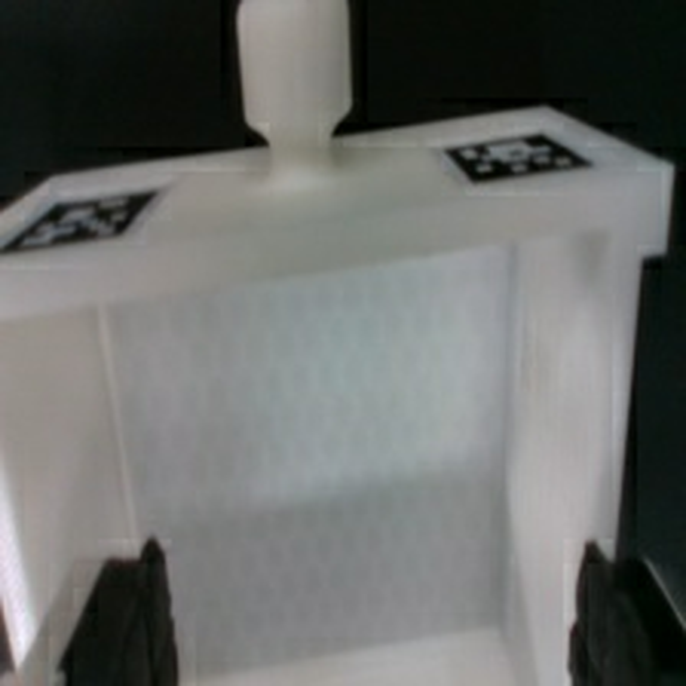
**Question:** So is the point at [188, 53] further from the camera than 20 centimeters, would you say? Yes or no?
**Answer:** no

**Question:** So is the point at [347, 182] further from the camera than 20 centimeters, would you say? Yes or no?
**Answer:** no

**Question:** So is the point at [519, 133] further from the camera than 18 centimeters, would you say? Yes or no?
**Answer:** no

